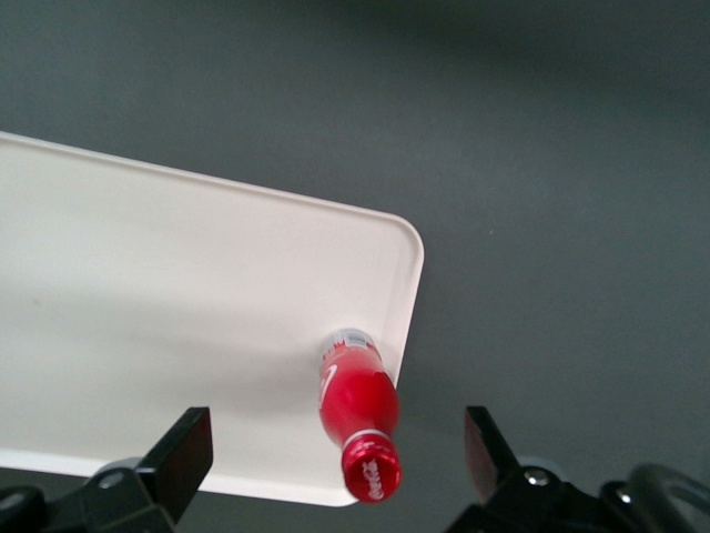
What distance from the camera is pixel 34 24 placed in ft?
1.021

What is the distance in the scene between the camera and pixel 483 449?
10.9 cm

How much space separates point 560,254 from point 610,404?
152mm

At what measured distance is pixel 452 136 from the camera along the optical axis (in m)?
0.351

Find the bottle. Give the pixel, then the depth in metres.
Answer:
(357, 401), 0.243 metres

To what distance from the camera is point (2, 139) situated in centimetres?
31.6

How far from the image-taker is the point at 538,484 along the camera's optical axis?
0.091 metres

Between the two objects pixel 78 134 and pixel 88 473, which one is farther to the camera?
pixel 88 473

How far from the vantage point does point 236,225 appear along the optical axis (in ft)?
1.122

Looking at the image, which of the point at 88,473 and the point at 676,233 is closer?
the point at 88,473

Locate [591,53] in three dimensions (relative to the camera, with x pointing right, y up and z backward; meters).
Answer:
(0.194, 0.178, -0.354)

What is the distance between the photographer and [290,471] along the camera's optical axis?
14.57 inches

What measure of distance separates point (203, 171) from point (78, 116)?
0.329ft

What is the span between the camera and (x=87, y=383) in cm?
34.4

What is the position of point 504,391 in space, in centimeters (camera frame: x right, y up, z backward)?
(12.9, -11.1, -38.1)

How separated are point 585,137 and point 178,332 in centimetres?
37.8

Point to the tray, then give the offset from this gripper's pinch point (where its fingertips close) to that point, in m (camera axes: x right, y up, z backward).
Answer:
[168,289], offset (-0.144, 0.036, -0.187)

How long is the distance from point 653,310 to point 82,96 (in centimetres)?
51.1

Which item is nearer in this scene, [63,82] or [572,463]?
[63,82]
